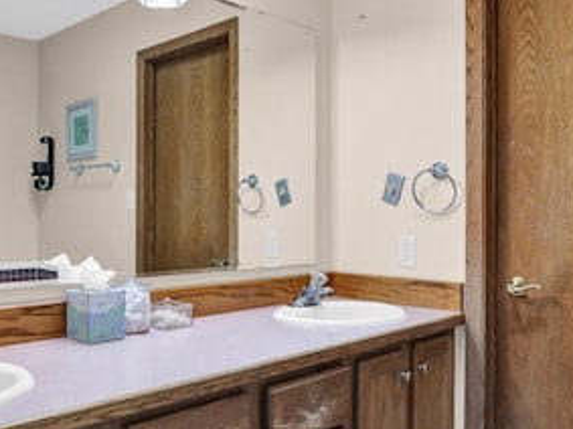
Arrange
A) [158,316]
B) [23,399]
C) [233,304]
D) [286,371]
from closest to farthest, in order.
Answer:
[23,399] → [286,371] → [158,316] → [233,304]

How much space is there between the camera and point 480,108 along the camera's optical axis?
6.84ft

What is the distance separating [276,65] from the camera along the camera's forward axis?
231cm

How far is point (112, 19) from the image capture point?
1.78m

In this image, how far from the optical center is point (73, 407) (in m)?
1.01

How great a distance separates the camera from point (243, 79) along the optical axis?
2.19 m

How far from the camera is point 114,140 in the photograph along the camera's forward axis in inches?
70.5

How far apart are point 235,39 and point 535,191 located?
3.69 ft

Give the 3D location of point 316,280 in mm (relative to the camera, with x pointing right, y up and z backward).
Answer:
(100, -239, -2229)

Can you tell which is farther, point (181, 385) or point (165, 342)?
point (165, 342)

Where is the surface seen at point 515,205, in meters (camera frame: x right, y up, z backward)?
(0.75, 0.03, -2.12)

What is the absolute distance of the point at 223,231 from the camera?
212 cm

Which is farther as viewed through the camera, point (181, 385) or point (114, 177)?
point (114, 177)

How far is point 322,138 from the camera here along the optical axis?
2.48m

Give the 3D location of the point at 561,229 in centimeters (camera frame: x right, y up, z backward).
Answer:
(86, -5, -203)

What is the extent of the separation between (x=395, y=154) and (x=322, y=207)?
36 cm

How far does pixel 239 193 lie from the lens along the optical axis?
7.13 ft

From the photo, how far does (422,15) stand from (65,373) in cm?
173

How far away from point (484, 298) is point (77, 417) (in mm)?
1482

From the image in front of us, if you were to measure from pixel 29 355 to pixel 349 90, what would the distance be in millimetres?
1589

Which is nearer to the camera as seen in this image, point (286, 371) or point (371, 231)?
point (286, 371)

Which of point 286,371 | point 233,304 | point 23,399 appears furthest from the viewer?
point 233,304

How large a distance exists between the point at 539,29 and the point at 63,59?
1.50 metres
